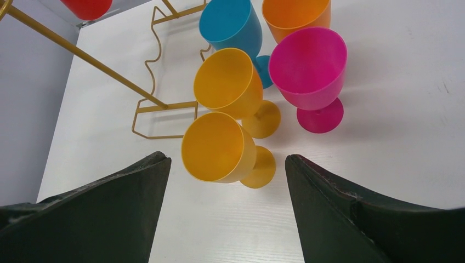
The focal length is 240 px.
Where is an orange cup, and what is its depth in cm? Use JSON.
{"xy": [296, 16], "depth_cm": 33.2}
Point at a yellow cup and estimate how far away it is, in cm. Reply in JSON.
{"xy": [216, 148], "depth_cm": 33.2}
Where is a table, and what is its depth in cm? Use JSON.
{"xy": [384, 109], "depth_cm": 36.1}
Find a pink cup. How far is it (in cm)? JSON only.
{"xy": [307, 66], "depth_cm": 31.3}
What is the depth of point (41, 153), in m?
0.714
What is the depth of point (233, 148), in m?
0.350
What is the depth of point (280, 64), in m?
0.291
